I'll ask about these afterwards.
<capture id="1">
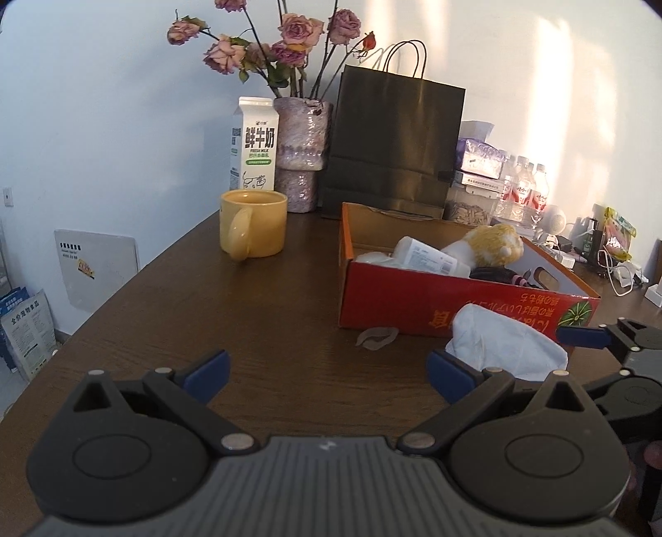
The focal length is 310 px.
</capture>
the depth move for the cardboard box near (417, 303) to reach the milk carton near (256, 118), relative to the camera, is farther
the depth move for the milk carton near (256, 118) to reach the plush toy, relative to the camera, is closer
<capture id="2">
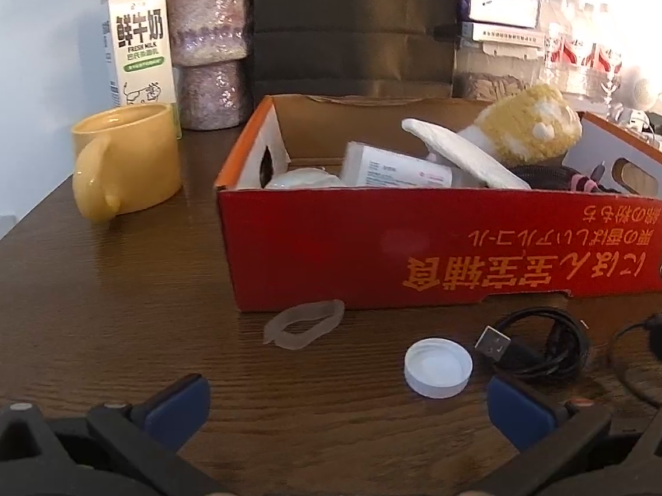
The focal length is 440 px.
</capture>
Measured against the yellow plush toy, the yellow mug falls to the left in the image.
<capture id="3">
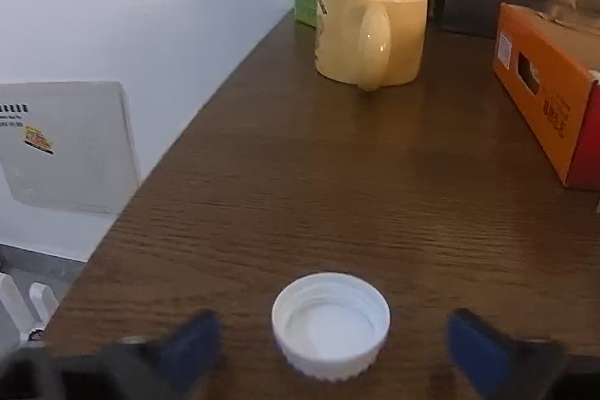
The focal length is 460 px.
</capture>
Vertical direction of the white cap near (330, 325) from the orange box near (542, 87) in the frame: down
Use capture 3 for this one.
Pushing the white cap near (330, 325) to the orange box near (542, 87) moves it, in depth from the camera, farther
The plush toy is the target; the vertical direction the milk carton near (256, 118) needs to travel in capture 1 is down.
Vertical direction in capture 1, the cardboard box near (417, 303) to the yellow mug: up.
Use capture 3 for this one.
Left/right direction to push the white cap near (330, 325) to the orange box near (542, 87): right.
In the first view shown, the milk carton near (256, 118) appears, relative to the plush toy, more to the left.
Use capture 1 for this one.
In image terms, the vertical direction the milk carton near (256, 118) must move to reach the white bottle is down.
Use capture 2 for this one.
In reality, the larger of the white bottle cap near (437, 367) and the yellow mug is the yellow mug.
